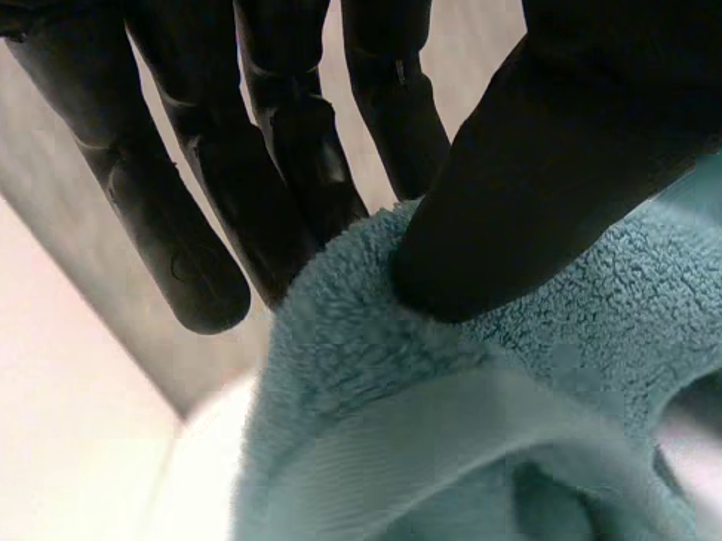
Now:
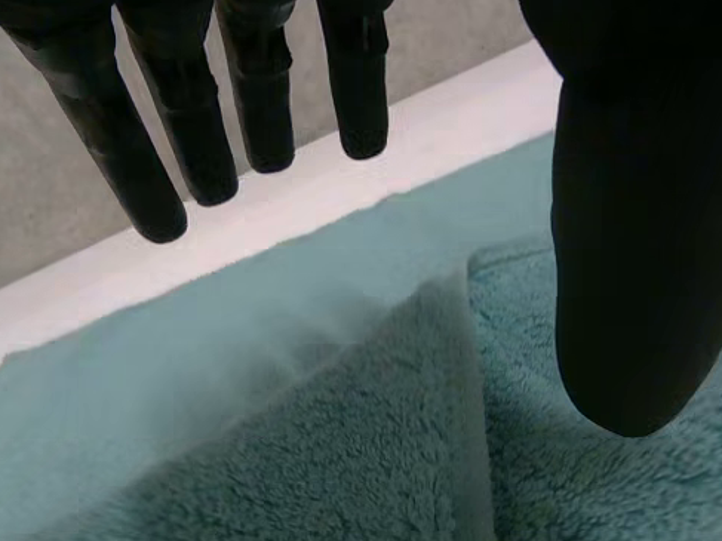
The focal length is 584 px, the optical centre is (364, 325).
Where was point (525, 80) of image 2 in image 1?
out of view
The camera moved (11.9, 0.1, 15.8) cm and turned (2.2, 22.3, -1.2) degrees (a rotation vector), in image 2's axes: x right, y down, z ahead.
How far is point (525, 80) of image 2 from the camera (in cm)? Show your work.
In image 1: out of view, so can't triangulate
Depth by eye ~ 59.9 cm
